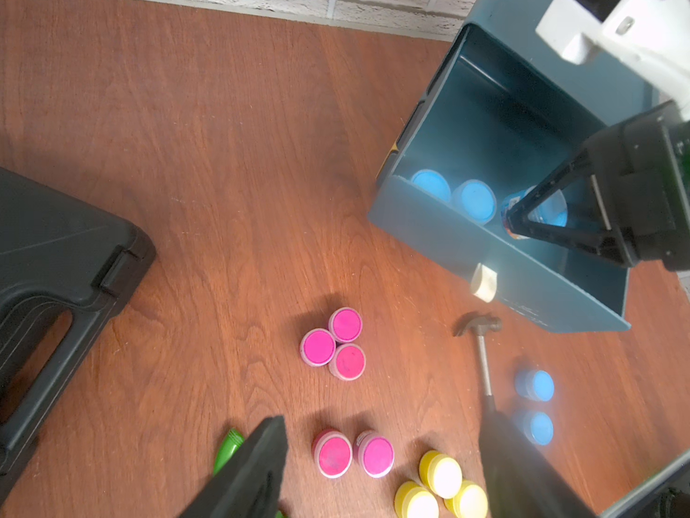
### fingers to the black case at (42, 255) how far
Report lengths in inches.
~11.5 in.

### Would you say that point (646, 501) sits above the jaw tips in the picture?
No.

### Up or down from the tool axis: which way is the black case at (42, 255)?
Down.

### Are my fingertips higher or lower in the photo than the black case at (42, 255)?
Lower.

